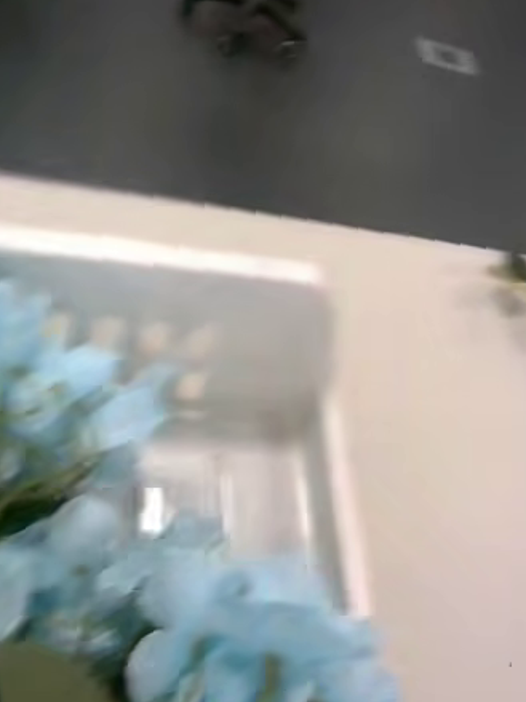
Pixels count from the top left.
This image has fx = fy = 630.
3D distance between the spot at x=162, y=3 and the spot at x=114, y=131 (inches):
27
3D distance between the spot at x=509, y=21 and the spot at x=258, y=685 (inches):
123
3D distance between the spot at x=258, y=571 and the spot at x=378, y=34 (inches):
97
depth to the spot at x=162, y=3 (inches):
81
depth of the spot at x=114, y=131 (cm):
166
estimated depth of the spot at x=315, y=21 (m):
2.25
